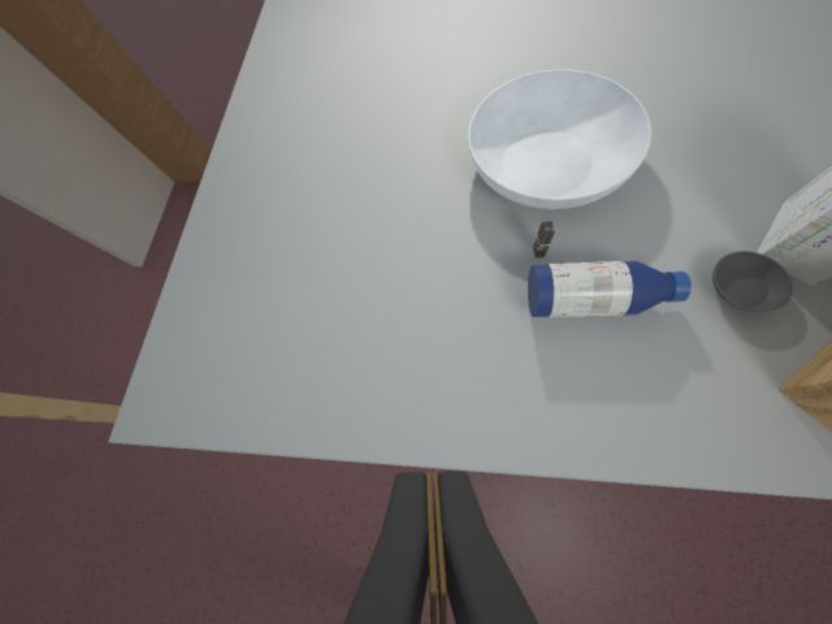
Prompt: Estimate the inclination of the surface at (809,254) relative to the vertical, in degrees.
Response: 0°

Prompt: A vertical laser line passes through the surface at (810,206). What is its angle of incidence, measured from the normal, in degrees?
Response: 90°

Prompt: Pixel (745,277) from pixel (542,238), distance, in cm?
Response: 21.0 cm

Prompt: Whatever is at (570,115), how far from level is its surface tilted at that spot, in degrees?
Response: 33°

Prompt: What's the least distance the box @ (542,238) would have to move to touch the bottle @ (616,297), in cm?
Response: 2.6 cm

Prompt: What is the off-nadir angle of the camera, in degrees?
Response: 23°

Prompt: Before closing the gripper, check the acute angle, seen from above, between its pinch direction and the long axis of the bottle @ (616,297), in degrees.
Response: 3°

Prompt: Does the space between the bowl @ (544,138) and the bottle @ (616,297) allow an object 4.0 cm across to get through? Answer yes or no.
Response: Yes

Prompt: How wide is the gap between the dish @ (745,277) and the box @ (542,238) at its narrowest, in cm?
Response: 16.0 cm

